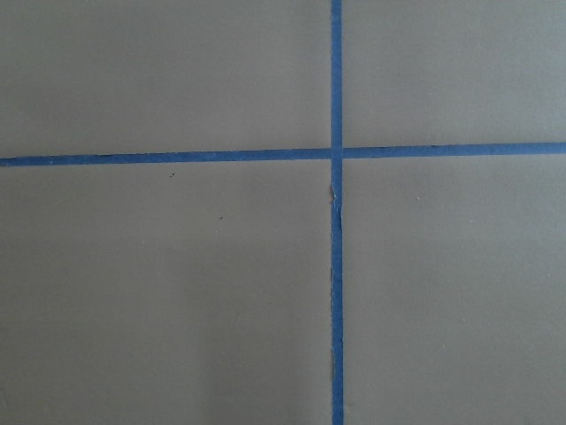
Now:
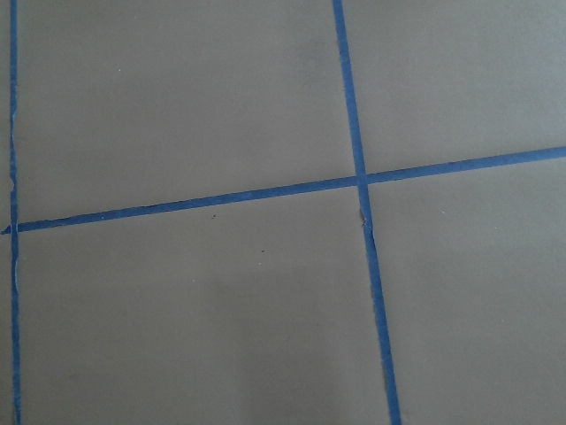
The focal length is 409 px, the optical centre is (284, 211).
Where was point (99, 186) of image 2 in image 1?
[51, 127]
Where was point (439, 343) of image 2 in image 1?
[394, 336]
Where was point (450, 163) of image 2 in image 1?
[433, 146]
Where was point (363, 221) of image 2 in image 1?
[333, 198]
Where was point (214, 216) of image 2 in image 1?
[173, 174]
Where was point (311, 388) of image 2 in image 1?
[255, 368]
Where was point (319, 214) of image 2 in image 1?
[286, 185]
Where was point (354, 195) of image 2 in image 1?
[326, 168]
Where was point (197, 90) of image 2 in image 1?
[170, 33]
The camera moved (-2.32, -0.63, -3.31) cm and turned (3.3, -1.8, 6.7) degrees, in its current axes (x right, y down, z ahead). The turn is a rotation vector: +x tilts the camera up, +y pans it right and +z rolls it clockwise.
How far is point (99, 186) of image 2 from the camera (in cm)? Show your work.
In image 1: (51, 127)
Lens distortion: small
Corrected for the turn = (51, 127) rotated by (-3.3, 1.8, -6.7) degrees = (63, 179)
Disparity in x = 63 - 99 = -36 px
Pixels from centre = 63 - 284 = -221 px
Depth = (focal length * move right - pixels from centre * move ahead) / disparity = (409 * (-2.32) - (-221) * (-3.31)) / (-36) = (-948.88 - 731.51) / (-36) = -1680.39 / (-36) = 46.7 cm
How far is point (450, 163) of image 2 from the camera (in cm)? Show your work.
In image 1: (433, 146)
Lens distortion: small
Corrected for the turn = (433, 146) rotated by (-3.3, 1.8, -6.7) degrees = (439, 152)
Disparity in x = 439 - 450 = -11 px
Pixels from centre = 439 - 284 = 155 px
Depth = (focal length * move right - pixels from centre * move ahead) / disparity = (409 * (-2.32) - 155 * (-3.31)) / (-11) = (-948.88 - (-513.05)) / (-11) = -435.83 / (-11) = 39.6 cm
